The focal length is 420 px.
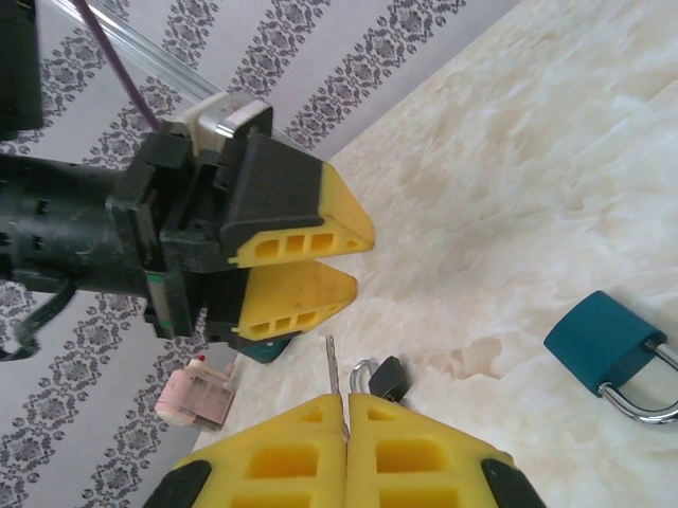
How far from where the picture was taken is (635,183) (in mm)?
222

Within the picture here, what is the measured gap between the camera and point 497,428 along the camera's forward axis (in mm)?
216

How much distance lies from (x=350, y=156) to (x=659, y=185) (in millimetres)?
572

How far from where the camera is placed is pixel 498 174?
334mm

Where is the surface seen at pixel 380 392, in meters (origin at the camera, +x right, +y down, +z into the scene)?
(0.029, 0.095, 0.294)

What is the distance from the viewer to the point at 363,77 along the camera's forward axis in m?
0.669

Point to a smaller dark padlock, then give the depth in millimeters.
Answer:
[387,377], 297 millimeters

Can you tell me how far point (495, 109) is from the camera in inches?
15.38

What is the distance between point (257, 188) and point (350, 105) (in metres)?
0.621

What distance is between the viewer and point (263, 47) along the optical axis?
69.1 cm

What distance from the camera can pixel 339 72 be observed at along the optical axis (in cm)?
68.0

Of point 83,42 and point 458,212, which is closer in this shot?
point 458,212

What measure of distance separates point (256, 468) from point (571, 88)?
0.347 metres

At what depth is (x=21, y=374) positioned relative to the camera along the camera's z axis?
0.602m

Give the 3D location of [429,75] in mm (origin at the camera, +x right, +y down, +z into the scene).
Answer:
(135, -273, 619)

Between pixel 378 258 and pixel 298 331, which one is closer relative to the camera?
pixel 298 331

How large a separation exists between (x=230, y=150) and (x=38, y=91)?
0.264 ft

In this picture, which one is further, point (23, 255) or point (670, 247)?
point (670, 247)

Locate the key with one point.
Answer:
(333,368)
